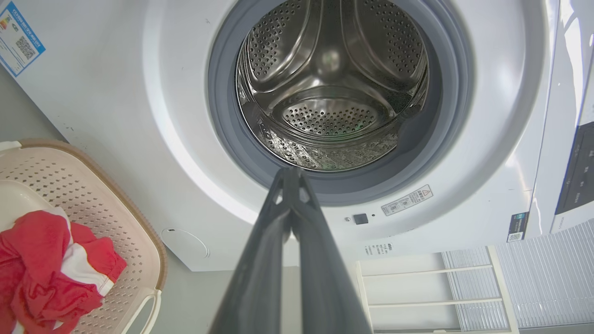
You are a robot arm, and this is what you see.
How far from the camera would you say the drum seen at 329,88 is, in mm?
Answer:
The drum seen at 329,88 is at a depth of 671 mm.
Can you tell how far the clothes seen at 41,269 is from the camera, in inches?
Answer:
The distance between the lens and the clothes seen at 41,269 is 10.7 in.
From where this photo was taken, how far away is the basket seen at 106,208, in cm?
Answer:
In this image, the depth of the basket seen at 106,208 is roughly 36.8 cm.
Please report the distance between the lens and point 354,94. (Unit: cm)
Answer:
The depth of point 354,94 is 67.4 cm.
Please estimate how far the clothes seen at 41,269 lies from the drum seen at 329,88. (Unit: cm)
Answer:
distance from the clothes seen at 41,269 to the drum seen at 329,88 is roughly 67.9 cm
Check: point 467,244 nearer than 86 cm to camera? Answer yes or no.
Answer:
yes
